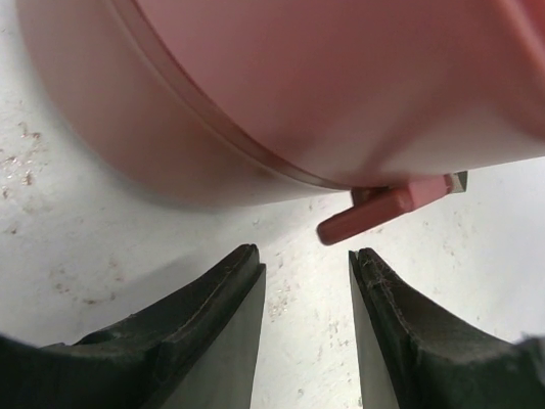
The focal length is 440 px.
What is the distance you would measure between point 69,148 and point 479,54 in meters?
0.15

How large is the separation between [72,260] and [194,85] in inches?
4.00

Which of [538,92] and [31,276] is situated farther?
[31,276]

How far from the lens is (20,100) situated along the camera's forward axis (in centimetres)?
16.8

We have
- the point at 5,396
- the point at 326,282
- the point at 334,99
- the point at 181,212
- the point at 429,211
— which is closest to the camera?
the point at 5,396

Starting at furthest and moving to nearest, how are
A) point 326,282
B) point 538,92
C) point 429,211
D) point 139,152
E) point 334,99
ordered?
point 429,211, point 326,282, point 139,152, point 334,99, point 538,92

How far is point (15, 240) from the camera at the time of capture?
162mm

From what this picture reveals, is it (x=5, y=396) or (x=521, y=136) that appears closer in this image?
(x=5, y=396)

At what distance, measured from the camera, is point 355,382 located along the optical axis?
246 millimetres

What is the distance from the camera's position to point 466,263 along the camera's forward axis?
1.067 feet

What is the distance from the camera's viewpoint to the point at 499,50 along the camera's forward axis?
0.193 ft

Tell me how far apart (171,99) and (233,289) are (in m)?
0.05

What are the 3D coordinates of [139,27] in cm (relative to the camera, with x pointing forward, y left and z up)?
(10.0, 2.9, 3.9)

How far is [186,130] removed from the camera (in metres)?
0.12

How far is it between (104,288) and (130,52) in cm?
10.1

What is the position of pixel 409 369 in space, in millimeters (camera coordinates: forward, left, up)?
(53, -17, -20)

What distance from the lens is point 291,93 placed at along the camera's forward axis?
0.09 metres

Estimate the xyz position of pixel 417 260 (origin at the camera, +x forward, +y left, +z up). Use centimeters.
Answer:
(29.1, -9.9, -3.8)

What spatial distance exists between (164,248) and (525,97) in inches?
6.19

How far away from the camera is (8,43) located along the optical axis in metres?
0.17

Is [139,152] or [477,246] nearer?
[139,152]

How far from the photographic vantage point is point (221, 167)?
0.422ft

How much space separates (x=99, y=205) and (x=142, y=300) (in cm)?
4.1
